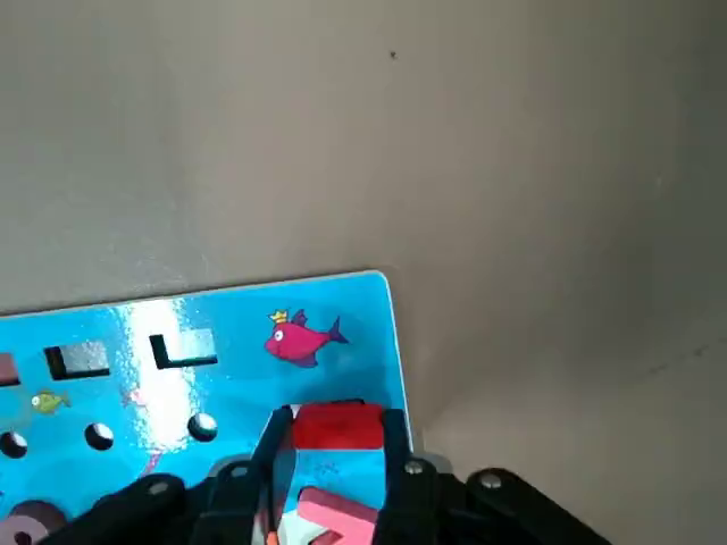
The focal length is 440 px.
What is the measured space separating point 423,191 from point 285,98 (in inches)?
2.22

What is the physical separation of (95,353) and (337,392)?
0.098 metres

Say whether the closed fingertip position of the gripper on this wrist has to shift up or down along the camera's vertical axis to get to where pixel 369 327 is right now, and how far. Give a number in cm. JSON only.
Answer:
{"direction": "up", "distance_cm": 3.5}

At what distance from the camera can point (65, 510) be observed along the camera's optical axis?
18.8 centimetres

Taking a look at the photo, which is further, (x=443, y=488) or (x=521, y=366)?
(x=521, y=366)

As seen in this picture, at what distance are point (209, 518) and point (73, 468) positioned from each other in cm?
14.1

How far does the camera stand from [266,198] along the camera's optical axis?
0.513ft

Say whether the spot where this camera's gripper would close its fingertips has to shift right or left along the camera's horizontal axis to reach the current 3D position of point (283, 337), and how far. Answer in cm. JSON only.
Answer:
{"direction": "left", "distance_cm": 2.2}

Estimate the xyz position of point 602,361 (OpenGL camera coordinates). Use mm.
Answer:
(85, -31, -157)

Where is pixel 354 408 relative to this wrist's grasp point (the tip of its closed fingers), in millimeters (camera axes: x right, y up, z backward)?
(5, 6, -3)

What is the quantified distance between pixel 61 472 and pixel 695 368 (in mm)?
252

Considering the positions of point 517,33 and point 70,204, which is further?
point 70,204

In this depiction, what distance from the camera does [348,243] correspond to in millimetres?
157

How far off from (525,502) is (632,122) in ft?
0.394

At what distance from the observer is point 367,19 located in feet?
0.463

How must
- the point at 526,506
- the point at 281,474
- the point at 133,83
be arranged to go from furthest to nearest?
1. the point at 133,83
2. the point at 281,474
3. the point at 526,506

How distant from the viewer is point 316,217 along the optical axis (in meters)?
0.156

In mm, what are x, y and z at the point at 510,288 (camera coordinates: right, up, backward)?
(51, -5, -155)

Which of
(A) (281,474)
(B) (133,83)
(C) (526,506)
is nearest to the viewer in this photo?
(C) (526,506)

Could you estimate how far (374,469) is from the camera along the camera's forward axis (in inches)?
6.75

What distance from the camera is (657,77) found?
0.137 meters

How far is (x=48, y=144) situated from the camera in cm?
15.9

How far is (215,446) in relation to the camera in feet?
0.577

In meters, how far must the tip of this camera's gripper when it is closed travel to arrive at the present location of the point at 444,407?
0.040

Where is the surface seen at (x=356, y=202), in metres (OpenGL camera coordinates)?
(-0.003, 0.025, -0.154)

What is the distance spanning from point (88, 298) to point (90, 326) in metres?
0.011

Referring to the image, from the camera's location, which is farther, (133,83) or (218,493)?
(133,83)
